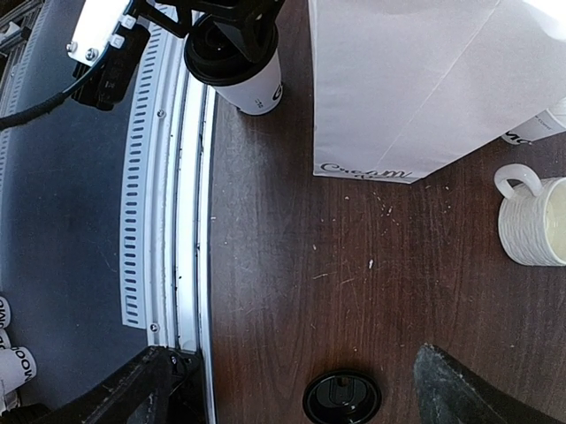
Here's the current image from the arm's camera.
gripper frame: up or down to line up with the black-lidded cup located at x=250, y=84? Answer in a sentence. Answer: In gripper coordinates, the vertical direction toward the black-lidded cup located at x=250, y=84 is up.
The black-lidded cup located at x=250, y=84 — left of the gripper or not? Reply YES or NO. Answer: YES.
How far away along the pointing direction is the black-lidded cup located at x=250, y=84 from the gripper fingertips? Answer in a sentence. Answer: In the pointing direction, the distance still to close between the jaws and the black-lidded cup located at x=250, y=84 is 8.1 in.
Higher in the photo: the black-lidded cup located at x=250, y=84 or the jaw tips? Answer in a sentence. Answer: In the photo, the black-lidded cup located at x=250, y=84 appears higher than the jaw tips.
